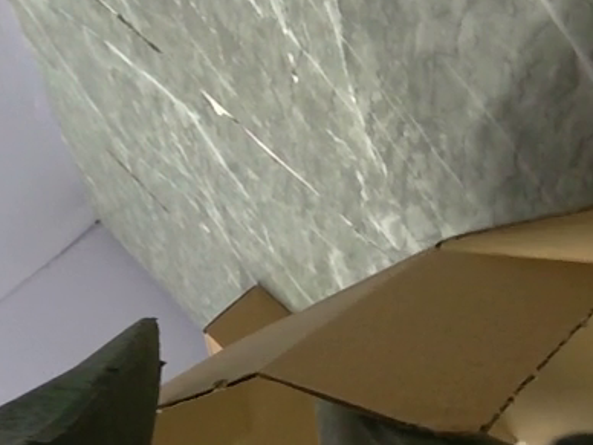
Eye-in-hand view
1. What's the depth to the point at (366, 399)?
About 0.094 m.
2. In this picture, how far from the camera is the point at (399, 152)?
About 0.260 m.
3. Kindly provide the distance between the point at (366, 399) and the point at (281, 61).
About 0.216 m.
